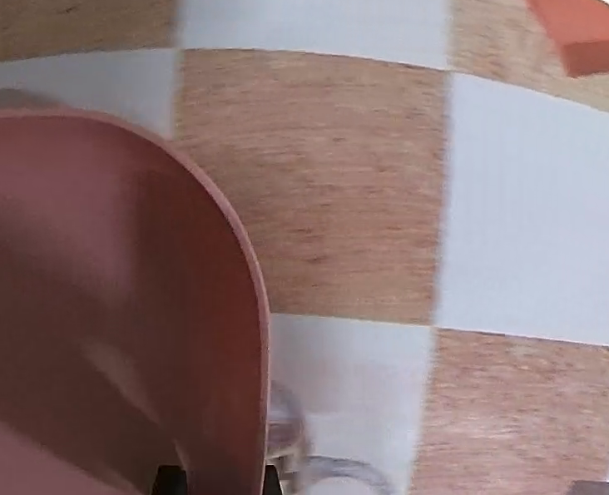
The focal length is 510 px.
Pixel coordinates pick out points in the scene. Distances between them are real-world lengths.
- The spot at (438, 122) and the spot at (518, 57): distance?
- They're about 3.7cm apart.
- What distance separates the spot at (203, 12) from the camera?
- Close to 13.7cm.
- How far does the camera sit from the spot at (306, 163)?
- It's 14.0cm away.
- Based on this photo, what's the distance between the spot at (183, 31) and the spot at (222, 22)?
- About 1.1cm apart.
